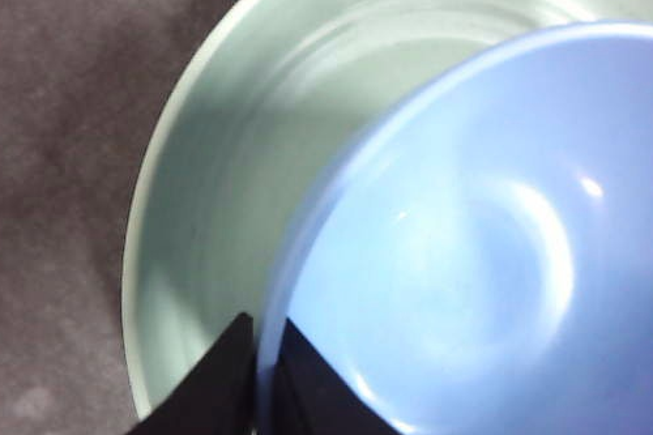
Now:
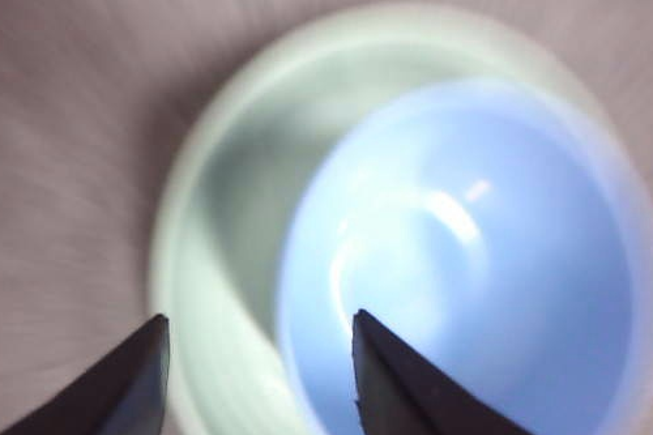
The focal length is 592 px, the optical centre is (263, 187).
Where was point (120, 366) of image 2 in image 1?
on the gripper
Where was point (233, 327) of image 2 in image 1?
hidden
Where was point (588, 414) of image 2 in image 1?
out of view
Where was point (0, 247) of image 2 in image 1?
out of view
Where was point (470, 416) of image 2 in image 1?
on the gripper
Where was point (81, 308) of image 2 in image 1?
[27, 303]
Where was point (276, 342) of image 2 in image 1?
hidden
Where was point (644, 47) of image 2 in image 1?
out of view
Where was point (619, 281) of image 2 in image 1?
out of view
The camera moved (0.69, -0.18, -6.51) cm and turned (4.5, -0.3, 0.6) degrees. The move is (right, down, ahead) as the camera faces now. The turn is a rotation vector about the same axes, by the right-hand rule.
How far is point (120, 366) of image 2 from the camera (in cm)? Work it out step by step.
Match in image 1: it moves with the camera, so can't triangulate
Estimated depth ≈ 9.8 cm
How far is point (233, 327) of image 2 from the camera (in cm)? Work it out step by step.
Match in image 1: hidden, so can't triangulate
Estimated depth ≈ 21.6 cm
